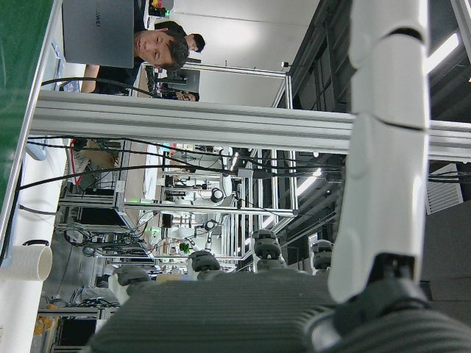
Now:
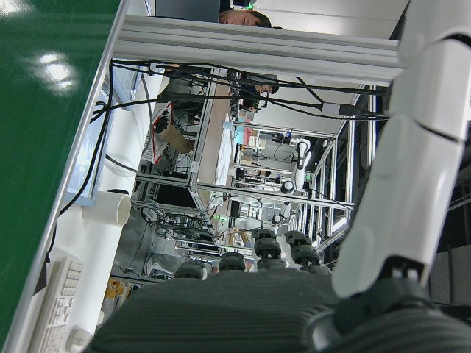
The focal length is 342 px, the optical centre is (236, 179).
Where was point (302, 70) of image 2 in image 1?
[217, 141]
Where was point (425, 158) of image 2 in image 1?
moved
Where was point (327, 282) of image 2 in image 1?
on the gripper
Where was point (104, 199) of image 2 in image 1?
[21, 256]
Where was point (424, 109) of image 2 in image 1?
moved
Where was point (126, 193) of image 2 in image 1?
[46, 243]
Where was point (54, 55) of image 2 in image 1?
out of view
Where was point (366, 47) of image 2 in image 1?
[274, 118]
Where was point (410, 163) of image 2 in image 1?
moved
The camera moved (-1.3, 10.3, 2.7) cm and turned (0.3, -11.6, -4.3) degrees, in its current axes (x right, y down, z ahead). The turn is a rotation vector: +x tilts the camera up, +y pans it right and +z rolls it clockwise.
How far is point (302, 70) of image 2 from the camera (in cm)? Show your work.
Match in image 1: (217, 141)
Lens distortion: small
Without the rotation = (217, 141) rotated by (-0.3, 11.6, 4.3) degrees = (289, 144)
Disparity in y = 144 - 70 = 74 px
Pixels from centre = 144 - 179 = -35 px
Depth = (focal length · move down - pixels from centre · move ahead) / disparity = (342 · 10.3 - (-35) · 2.7) / 74 = (3522.6 - (-94.5)) / 74 = 3617.1 / 74 = 48.9 cm
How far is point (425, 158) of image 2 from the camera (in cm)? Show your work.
Match in image 1: it moved, so can't triangulate
Depth by eye ≈ 7.5 cm
